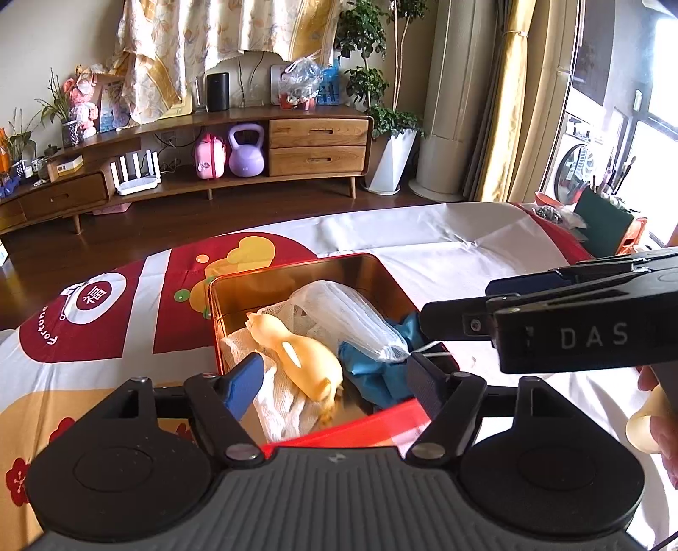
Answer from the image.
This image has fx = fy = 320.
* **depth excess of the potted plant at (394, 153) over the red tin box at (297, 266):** 1.255 metres
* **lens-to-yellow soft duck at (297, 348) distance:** 0.255 metres
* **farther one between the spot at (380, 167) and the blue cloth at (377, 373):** the spot at (380, 167)
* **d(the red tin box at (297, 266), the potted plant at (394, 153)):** 1.469 metres
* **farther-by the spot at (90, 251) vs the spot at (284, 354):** 0.930 metres
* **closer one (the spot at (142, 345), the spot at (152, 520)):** the spot at (152, 520)
